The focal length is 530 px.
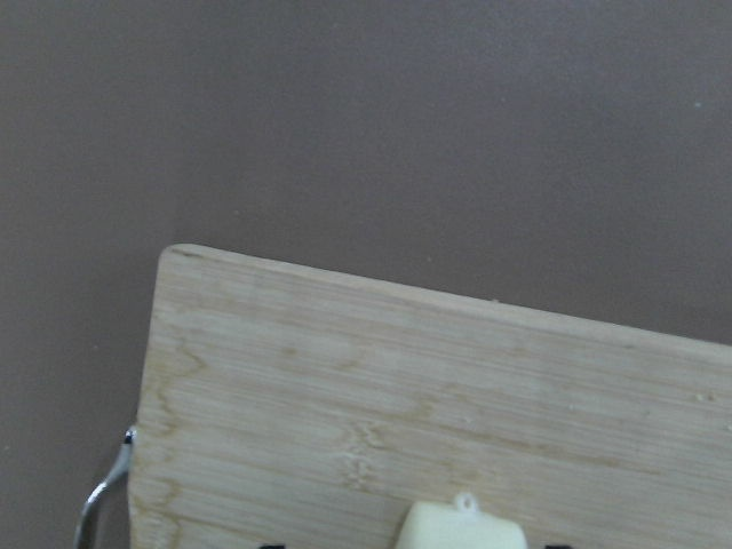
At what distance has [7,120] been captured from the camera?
0.606 ft

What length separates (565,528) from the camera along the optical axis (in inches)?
6.37

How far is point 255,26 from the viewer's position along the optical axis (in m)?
0.174

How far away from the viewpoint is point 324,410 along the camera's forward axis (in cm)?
16.6

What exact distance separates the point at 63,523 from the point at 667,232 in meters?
0.233

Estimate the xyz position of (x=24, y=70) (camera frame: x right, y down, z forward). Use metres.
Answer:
(-0.119, -0.070, 0.183)

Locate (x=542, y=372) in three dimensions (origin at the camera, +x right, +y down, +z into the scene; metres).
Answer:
(0.052, 0.030, 0.158)

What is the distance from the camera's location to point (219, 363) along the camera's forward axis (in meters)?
0.168

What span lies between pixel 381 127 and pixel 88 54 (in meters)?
0.104

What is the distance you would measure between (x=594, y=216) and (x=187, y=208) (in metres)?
0.134

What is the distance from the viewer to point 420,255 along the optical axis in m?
0.174

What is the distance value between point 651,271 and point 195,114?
0.158 metres

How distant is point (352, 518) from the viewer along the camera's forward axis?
0.551 feet

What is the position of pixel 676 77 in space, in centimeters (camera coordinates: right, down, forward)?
(9.6, -6.1, 16.3)

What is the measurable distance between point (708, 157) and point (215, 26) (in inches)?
6.44

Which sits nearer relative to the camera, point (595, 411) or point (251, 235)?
point (595, 411)

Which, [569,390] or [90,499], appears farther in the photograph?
[90,499]

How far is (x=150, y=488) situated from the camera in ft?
0.574

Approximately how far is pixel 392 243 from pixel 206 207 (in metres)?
0.065

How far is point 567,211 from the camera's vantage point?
0.169 meters
